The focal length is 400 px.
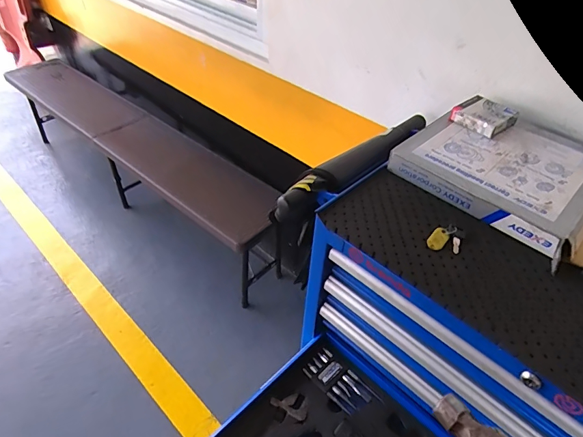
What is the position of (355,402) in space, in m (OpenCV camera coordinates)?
(0.116, 0.336, 0.724)

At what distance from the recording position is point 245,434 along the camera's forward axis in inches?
26.24

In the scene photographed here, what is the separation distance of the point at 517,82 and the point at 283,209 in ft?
1.663

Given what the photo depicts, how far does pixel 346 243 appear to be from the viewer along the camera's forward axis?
0.572 meters

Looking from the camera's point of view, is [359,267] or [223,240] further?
[223,240]

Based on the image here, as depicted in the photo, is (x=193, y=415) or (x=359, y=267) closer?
(x=359, y=267)

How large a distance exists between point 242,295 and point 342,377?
36.70 inches

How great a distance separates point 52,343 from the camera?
1455mm

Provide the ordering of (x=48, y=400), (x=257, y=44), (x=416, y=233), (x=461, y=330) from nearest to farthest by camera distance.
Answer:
1. (x=461, y=330)
2. (x=416, y=233)
3. (x=257, y=44)
4. (x=48, y=400)

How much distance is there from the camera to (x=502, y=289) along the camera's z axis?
50.9cm

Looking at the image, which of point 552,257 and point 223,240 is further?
point 223,240

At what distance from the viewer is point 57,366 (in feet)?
4.582

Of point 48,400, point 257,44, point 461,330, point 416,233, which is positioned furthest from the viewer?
point 48,400

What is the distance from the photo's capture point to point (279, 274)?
1656 mm

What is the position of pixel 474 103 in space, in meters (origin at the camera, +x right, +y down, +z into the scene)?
(0.334, -0.210, 0.723)

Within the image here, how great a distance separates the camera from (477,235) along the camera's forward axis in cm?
57.5

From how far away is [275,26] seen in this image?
45.05 inches

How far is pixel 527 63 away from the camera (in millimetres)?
733

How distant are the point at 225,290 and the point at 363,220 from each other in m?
1.190

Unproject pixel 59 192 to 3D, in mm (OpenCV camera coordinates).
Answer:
(-1181, -130, 2021)

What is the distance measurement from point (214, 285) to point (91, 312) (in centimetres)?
48.1

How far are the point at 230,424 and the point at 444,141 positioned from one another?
1.974ft

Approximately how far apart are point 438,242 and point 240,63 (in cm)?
102.8
